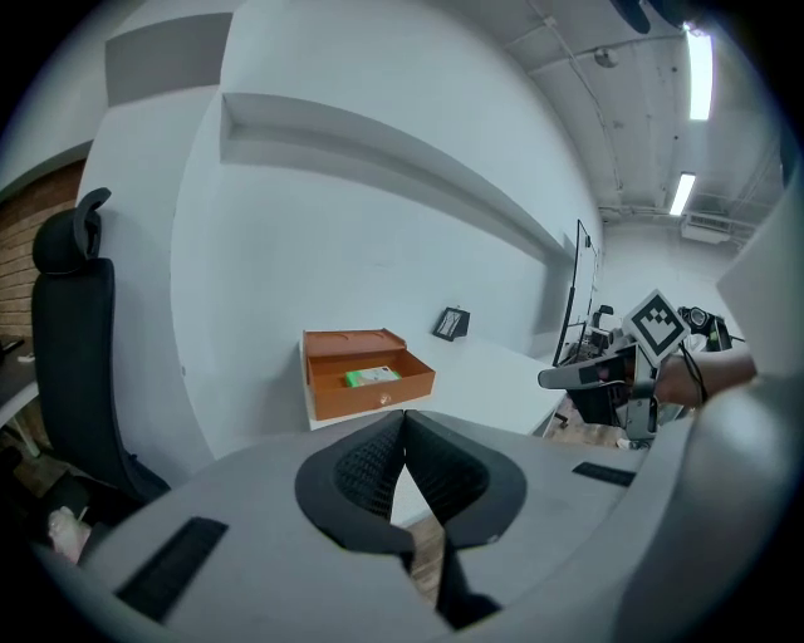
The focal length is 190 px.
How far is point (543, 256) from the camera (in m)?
1.605
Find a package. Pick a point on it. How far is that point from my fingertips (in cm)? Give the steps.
Where the fingertips would meet: at (418, 408), depth: about 11.0 cm
Package: at (371, 373), depth: about 45.7 cm
Forward = object depth - fingertip depth = 45.7 - 11.0 = 34.7 cm
Right of the fingertips: about -9.2 cm
Down from the fingertips: about 7.6 cm
Total distance = sqrt(forward^2 + right^2 + down^2) = sqrt(34.7^2 + (-9.2)^2 + 7.6^2) = 36.7 cm
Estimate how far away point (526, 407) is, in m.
0.410
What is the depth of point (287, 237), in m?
0.575
